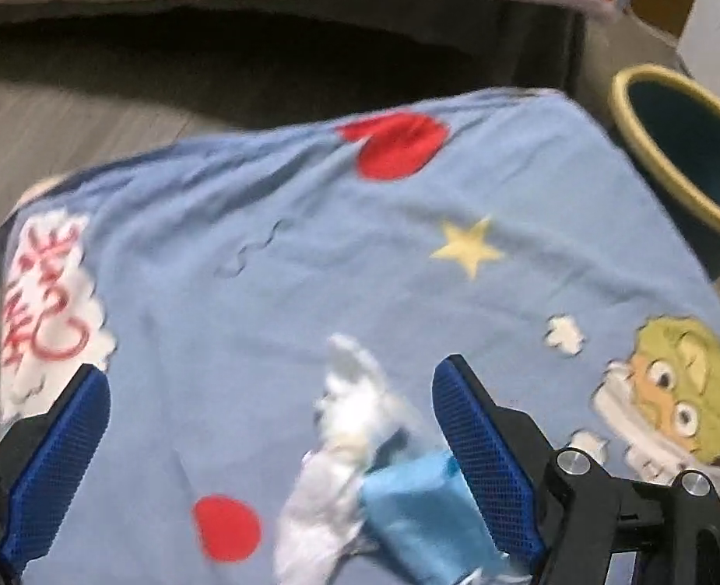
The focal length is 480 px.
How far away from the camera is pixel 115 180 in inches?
11.79

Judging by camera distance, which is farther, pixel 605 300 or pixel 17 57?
pixel 17 57

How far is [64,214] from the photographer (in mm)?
285

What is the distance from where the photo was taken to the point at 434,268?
0.314m

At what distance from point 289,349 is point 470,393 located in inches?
7.22

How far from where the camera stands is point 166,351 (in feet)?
0.840

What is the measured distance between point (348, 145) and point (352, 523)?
0.840ft

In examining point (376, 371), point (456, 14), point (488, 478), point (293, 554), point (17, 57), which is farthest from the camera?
point (17, 57)

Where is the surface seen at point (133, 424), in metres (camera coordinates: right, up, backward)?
(-0.118, -0.074, -0.230)

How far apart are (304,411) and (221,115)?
592 millimetres

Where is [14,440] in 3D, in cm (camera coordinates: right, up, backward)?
(-6.2, -3.0, -7.0)

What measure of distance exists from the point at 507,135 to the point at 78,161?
0.611 m

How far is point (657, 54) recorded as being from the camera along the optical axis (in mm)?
1074

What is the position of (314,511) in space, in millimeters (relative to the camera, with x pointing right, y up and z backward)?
(-17, -101, -204)

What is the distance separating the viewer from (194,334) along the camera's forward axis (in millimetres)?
265

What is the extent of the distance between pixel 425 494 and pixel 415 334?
0.379 ft

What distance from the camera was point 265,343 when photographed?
10.69 inches

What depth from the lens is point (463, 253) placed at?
0.322 metres

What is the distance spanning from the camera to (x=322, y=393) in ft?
0.856

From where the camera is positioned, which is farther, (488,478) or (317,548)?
(317,548)

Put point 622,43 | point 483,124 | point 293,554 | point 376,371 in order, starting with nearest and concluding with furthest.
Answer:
point 293,554, point 376,371, point 483,124, point 622,43

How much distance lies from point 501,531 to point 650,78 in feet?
1.915
